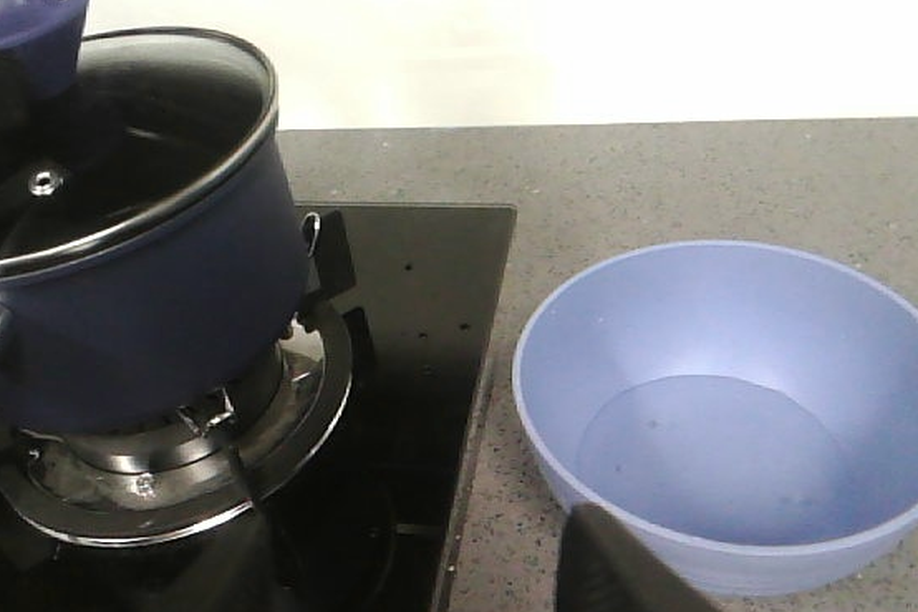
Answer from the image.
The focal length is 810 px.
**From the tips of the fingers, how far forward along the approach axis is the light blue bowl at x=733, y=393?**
About 22.2 cm along the axis.

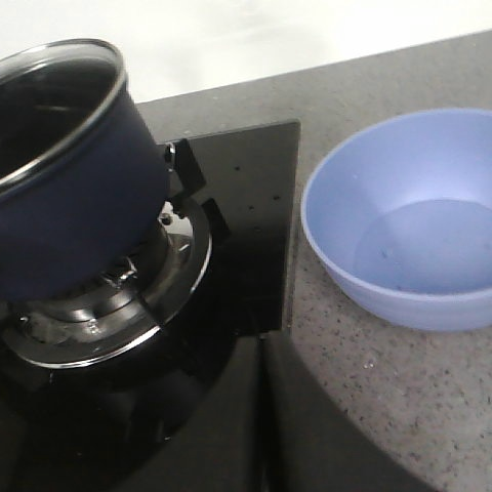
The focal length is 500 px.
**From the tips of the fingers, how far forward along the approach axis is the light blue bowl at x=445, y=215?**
About 22.4 cm along the axis.

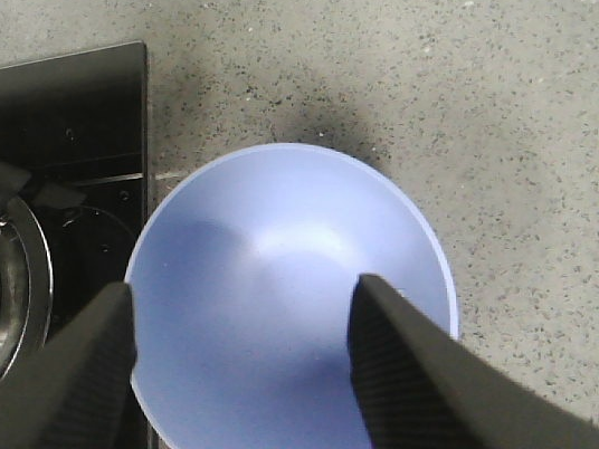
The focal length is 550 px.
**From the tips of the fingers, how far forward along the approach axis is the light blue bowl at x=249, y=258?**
About 17.4 cm along the axis.

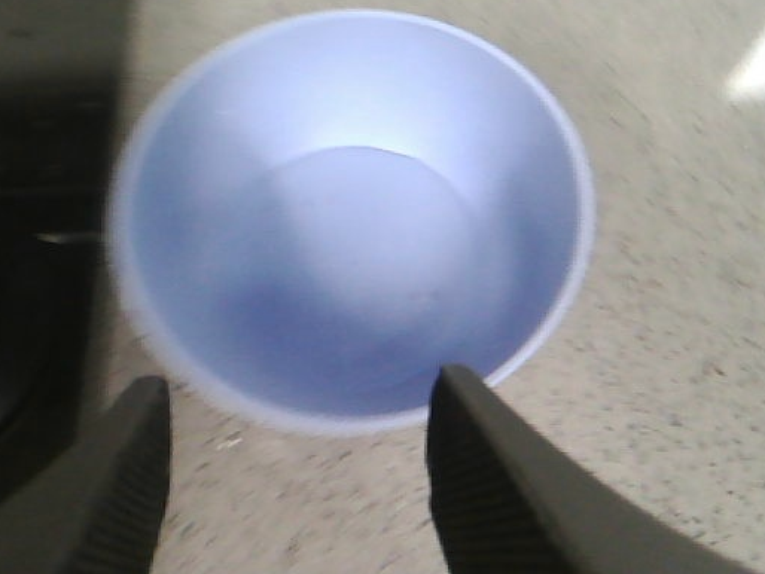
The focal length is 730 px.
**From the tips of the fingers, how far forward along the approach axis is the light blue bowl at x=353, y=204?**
About 18.4 cm along the axis.

